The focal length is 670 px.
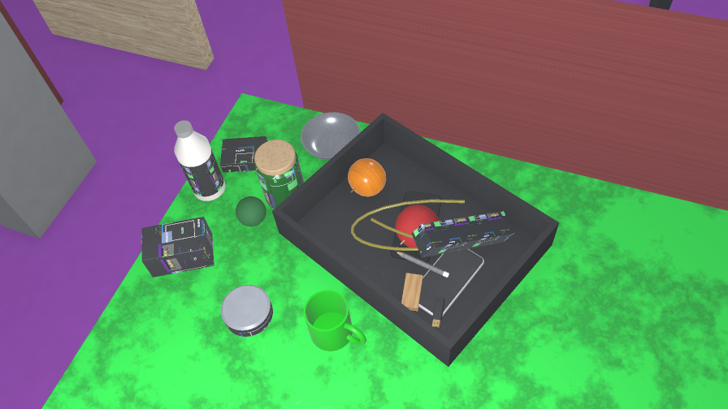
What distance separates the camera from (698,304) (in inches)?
43.97

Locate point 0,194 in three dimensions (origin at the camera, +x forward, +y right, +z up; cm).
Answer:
(216.6, -117.9, 3.3)

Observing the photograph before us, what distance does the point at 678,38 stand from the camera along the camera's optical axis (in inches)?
49.76

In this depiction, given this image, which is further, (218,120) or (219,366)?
(218,120)

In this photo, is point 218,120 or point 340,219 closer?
point 340,219

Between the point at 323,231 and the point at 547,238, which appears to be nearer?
the point at 547,238

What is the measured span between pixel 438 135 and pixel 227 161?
637 mm

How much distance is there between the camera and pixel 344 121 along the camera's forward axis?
137.3cm

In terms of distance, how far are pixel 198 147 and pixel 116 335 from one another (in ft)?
1.172

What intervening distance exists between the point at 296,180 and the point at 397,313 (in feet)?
1.042

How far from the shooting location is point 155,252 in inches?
46.11

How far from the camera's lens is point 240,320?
3.663 ft

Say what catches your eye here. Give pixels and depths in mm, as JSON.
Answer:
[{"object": "pencil", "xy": [423, 264], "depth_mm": 1162}, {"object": "ball", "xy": [250, 211], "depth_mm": 1221}, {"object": "box", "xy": [240, 153], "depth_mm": 1332}, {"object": "bottle", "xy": [198, 162], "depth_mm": 1209}]

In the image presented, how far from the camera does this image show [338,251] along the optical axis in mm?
1217

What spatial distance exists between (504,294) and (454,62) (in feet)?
2.047

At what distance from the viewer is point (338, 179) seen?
129.1 cm

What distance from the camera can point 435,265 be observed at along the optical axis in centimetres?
117.8

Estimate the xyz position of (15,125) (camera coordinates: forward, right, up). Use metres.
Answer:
(2.152, -1.122, 0.255)
